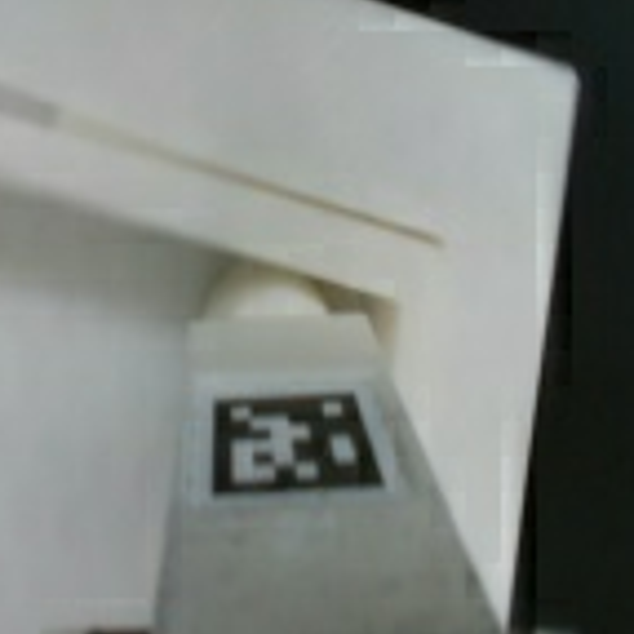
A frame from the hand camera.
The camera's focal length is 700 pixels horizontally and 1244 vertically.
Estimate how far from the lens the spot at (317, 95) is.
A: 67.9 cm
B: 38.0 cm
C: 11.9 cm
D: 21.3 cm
C

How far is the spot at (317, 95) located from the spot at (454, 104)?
2.4 cm

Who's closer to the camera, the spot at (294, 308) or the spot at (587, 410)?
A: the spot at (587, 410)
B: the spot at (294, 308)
B

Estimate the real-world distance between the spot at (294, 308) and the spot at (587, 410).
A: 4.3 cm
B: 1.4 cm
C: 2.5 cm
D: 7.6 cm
D

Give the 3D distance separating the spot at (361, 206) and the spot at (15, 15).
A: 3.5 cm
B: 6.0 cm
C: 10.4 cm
B

